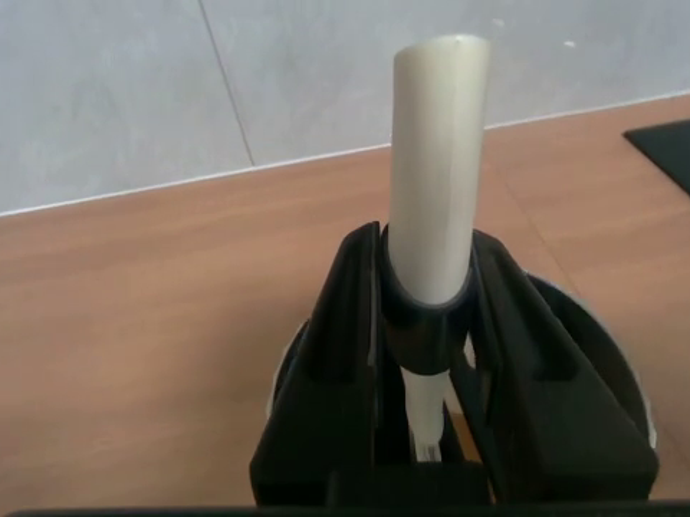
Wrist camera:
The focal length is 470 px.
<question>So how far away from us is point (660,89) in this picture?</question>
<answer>The depth is 72.9 centimeters.</answer>
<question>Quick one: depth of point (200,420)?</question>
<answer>Looks like 40.1 centimeters.</answer>
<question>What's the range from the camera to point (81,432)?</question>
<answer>Estimated at 40.4 centimeters.</answer>
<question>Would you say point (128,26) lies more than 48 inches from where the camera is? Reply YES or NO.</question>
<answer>NO</answer>
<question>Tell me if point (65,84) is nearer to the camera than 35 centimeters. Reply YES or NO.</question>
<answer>NO</answer>
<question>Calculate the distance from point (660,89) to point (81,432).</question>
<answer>Around 91.3 centimeters.</answer>
